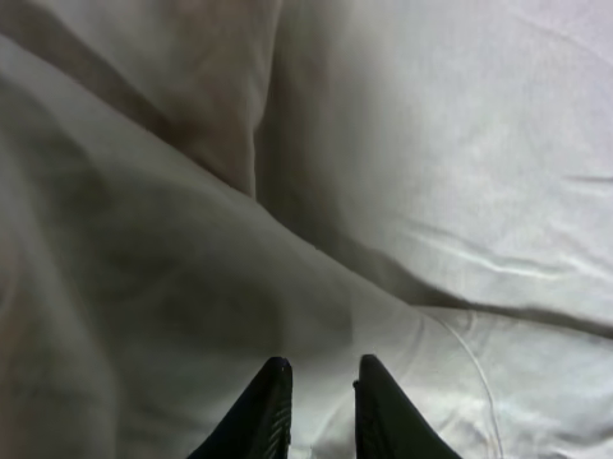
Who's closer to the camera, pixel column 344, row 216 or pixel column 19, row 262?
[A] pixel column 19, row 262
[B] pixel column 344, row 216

[A] pixel column 19, row 262

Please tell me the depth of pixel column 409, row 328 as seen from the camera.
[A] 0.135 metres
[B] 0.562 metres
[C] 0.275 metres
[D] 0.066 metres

[A] 0.135 metres

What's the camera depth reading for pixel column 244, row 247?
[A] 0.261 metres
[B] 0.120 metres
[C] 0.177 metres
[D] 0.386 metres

[B] 0.120 metres

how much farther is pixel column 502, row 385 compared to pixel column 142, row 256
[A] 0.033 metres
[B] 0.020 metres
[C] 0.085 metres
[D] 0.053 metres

[A] 0.033 metres

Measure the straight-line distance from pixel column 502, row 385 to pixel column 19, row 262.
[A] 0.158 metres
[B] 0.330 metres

[A] 0.158 metres

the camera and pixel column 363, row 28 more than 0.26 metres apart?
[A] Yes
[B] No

[B] No

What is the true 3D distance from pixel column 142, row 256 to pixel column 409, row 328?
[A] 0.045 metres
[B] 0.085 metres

[B] 0.085 metres

